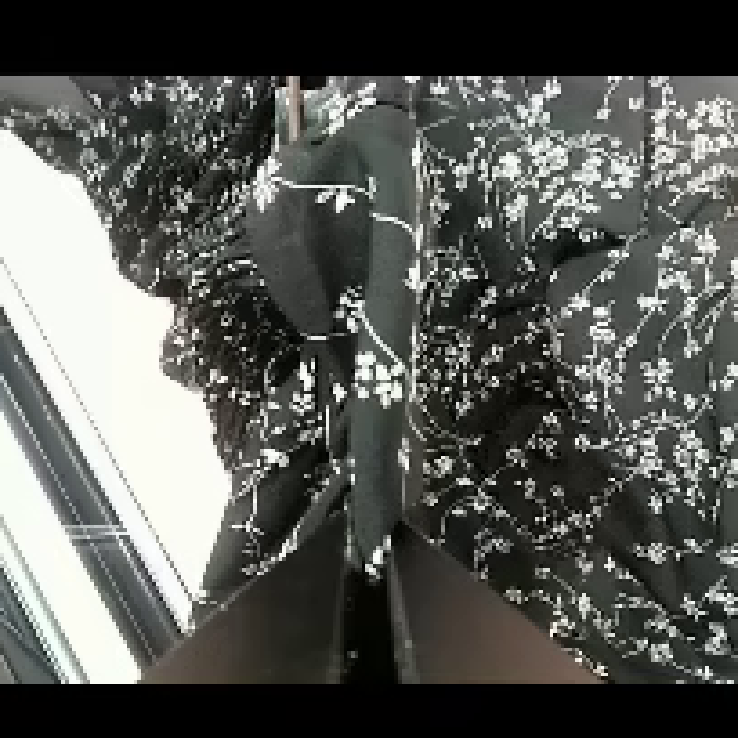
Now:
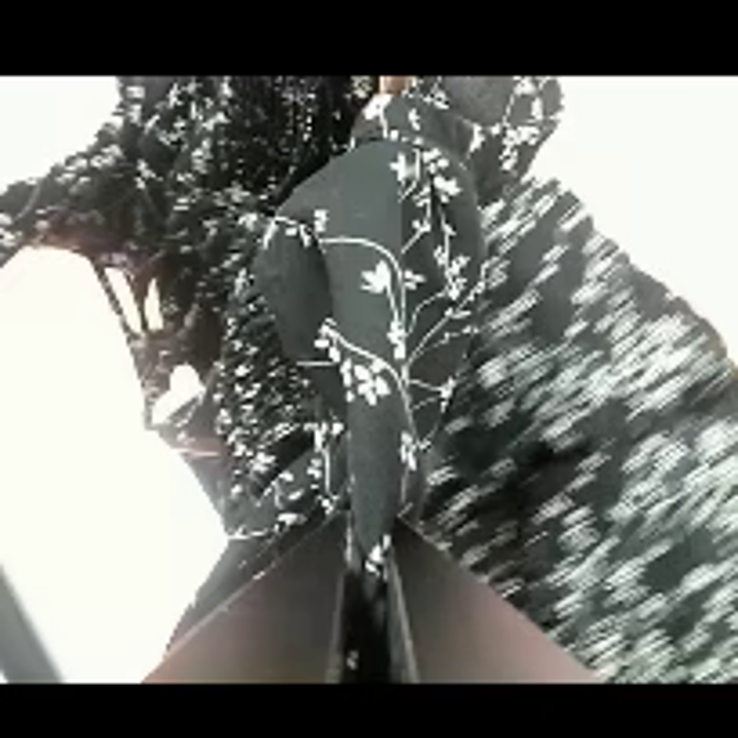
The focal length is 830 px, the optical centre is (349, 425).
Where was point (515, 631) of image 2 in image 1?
on the gripper
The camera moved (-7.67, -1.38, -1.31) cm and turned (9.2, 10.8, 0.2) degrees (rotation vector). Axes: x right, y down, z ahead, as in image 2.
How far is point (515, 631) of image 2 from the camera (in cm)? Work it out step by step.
Match in image 1: it moves with the camera, so can't triangulate
Depth ≈ 11.9 cm
